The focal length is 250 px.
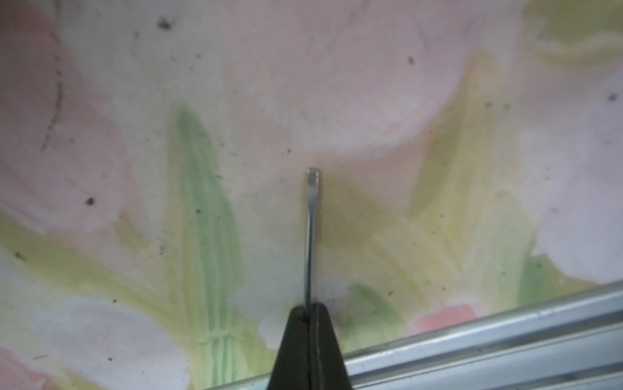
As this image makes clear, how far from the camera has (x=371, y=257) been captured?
0.280 ft

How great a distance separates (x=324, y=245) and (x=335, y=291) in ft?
0.063

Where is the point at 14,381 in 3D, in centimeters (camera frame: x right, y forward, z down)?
(-14.3, 12.5, 8.3)

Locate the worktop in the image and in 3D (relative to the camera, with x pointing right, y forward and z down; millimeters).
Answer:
(341, 74), at (7, 60, -27)

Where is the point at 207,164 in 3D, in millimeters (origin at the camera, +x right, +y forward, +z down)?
(-29, 71, -8)

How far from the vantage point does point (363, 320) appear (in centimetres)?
9.9

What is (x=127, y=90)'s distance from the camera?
6.2 cm

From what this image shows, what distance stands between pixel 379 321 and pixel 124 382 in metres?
0.121

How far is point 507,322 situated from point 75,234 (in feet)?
0.505

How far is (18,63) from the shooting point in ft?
0.194

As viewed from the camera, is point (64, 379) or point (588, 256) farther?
point (64, 379)

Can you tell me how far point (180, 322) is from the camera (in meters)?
0.102

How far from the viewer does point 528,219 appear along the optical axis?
7.8cm

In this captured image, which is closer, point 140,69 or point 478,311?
point 140,69

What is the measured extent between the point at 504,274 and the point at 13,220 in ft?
0.531

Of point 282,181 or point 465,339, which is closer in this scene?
point 282,181

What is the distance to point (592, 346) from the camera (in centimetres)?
10.2

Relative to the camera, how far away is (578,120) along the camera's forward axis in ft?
0.210
